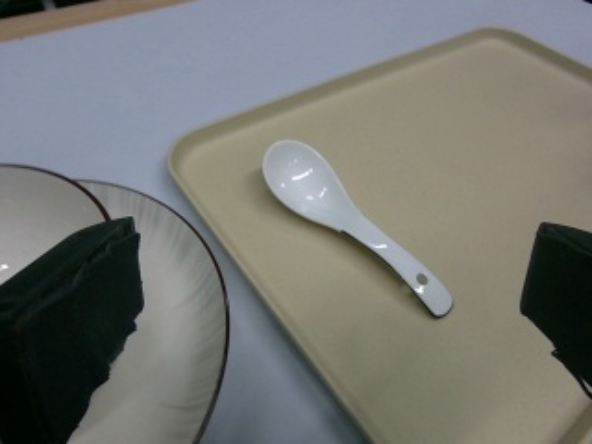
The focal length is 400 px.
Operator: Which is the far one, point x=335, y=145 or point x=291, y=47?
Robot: point x=291, y=47
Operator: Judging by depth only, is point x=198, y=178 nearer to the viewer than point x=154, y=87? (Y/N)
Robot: Y
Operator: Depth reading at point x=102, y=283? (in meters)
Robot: 0.074 m
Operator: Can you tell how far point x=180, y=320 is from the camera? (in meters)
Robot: 0.183 m
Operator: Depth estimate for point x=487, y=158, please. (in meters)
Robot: 0.293 m
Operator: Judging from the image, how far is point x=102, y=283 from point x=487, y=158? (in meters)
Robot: 0.287 m
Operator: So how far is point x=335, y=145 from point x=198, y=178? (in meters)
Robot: 0.100 m
